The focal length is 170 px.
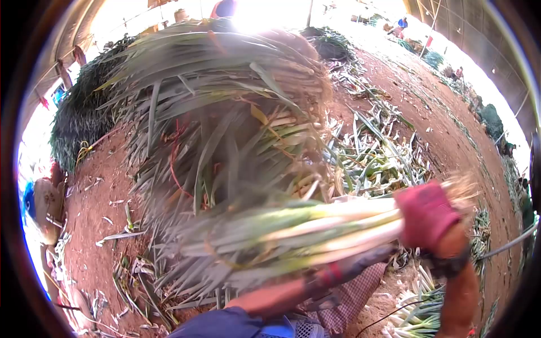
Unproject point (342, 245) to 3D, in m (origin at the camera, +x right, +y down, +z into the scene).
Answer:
(0.116, 0.141, 0.293)

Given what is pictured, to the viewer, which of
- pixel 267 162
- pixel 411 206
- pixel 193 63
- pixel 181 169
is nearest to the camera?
pixel 411 206

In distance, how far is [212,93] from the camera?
52.5 cm

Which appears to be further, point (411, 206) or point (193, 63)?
point (193, 63)

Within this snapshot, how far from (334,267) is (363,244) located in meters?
0.07

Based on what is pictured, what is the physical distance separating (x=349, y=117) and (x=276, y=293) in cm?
138.6

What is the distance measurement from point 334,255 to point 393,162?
3.176 ft

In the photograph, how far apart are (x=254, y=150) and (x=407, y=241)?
1.650 feet

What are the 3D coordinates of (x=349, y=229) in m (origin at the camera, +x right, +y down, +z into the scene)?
(0.120, 0.102, 0.279)

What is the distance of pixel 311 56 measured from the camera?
2.251 feet

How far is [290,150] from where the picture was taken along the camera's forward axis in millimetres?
662

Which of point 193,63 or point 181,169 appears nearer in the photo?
point 193,63

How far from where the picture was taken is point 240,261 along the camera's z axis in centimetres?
38.4

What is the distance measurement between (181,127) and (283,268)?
21.03 inches

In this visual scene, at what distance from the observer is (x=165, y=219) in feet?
1.83

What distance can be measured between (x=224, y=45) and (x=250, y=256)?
60.3 centimetres

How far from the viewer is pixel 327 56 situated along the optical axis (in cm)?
183.8

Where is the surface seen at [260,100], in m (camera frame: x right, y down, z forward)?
(-0.081, -0.263, 0.599)

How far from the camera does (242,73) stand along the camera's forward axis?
47.4 cm

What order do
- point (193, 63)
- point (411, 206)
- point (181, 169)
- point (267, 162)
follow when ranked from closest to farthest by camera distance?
point (411, 206), point (193, 63), point (181, 169), point (267, 162)

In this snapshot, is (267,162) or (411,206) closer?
(411,206)

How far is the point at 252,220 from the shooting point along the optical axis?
1.219 feet

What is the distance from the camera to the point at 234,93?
0.59m
